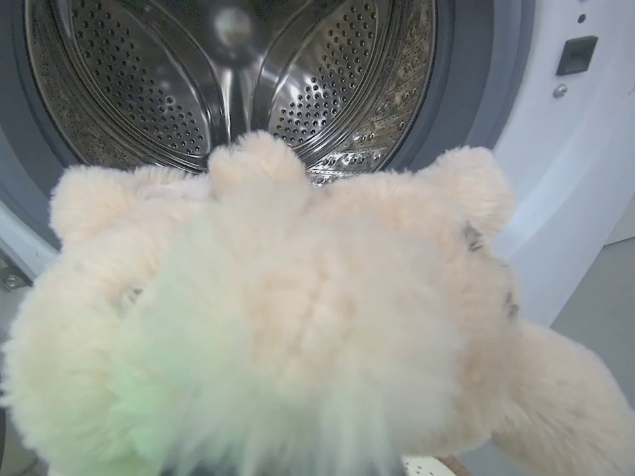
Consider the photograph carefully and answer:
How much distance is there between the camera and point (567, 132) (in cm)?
25.4

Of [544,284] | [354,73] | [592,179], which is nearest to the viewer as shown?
[592,179]

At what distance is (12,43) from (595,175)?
1.387 feet

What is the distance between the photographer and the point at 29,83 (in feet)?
0.665

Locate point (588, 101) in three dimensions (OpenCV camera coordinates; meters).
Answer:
(0.194, -0.098, 0.238)

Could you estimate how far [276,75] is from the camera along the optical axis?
21.78 inches

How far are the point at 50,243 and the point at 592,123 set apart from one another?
402mm

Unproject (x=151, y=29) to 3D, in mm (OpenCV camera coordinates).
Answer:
(-251, -317, 457)

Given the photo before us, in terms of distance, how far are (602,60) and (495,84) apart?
78 millimetres

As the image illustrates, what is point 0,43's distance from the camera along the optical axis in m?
0.156

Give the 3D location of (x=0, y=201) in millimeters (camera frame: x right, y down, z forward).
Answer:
(-201, -23, 184)

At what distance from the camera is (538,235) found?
29.6cm

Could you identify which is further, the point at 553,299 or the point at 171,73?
the point at 171,73

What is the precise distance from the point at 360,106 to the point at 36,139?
20.18 inches

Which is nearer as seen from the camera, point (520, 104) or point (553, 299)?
point (520, 104)

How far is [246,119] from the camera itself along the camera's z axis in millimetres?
581

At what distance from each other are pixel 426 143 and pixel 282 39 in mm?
375

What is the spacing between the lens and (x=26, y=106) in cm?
19.6

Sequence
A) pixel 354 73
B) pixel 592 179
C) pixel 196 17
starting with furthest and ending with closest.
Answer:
pixel 354 73 > pixel 196 17 > pixel 592 179

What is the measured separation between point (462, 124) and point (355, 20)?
0.396m

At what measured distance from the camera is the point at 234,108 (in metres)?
0.567

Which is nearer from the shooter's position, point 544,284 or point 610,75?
point 610,75

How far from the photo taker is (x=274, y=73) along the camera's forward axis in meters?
0.551
